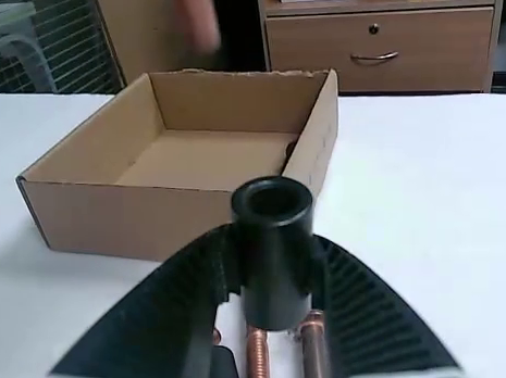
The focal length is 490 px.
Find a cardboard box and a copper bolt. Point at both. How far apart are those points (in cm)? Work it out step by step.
Cardboard box: pixel (143, 177), depth ~ 35.3 cm
Copper bolt: pixel (256, 361), depth ~ 20.6 cm
Offset across the image ~ 11.9 cm
Depth offset = 35.3 - 20.6 = 14.7 cm
Total distance = sqrt(offset across the image**2 + depth offset**2) = sqrt(11.9**2 + 14.7**2) = 18.9 cm
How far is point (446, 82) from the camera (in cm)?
113.1
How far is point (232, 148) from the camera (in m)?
0.378
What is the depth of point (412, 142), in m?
0.362
